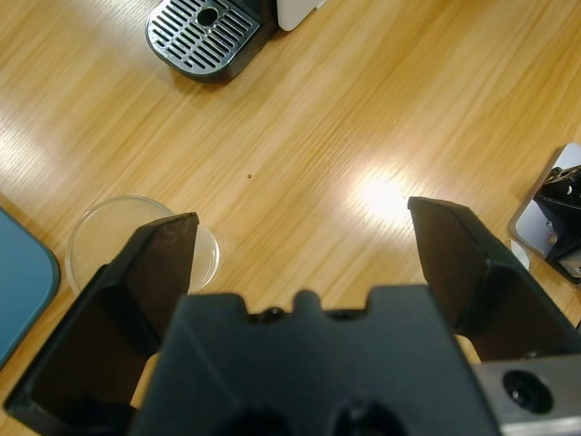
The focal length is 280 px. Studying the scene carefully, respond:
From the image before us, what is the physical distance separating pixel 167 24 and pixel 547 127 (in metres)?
0.369

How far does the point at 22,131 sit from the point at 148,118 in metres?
0.118

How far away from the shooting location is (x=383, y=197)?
10.11 inches

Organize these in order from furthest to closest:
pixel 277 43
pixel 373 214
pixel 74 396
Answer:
pixel 277 43
pixel 373 214
pixel 74 396

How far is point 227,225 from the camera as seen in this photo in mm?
253

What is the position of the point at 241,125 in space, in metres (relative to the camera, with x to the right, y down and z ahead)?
(-0.045, -0.086, 0.265)

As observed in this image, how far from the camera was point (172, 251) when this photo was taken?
10.2 cm

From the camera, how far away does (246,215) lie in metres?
0.254

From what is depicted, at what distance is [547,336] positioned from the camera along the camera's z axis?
0.058m

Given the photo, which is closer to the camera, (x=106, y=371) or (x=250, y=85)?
(x=106, y=371)

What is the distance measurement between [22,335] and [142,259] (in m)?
0.256

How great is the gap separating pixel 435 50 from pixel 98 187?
0.343 m

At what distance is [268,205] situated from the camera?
25.5cm

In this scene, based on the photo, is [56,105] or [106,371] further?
[56,105]

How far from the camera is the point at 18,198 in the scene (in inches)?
10.03

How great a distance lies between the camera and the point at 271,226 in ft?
0.829

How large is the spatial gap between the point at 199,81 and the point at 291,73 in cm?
8.5

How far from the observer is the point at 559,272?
24.0 centimetres

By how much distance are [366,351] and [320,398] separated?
1.1 cm

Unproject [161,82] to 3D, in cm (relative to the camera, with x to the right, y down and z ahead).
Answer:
(-11.9, -12.5, 26.9)

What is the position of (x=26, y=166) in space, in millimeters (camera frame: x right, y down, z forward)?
(-240, -47, 258)

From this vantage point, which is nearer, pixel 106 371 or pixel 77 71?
pixel 106 371

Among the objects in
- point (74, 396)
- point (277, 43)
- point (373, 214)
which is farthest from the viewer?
point (277, 43)
